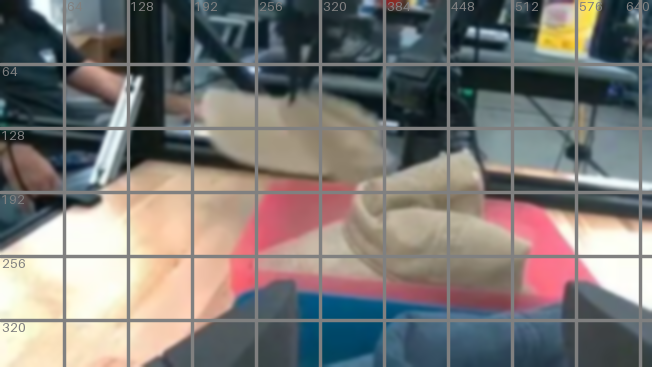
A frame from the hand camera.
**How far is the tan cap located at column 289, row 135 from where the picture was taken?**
Approximately 59.4cm

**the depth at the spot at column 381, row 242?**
Approximately 39.1cm

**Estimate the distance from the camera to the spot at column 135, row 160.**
Approximately 79.3cm

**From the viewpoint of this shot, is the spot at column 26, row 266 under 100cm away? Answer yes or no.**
Yes

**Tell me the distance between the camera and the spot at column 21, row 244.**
Approximately 54.5cm

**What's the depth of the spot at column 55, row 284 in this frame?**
Approximately 48.3cm

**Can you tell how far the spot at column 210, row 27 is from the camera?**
Approximately 75.3cm

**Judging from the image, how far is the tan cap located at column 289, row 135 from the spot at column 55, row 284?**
Approximately 24.6cm

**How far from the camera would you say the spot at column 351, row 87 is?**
Approximately 110.2cm

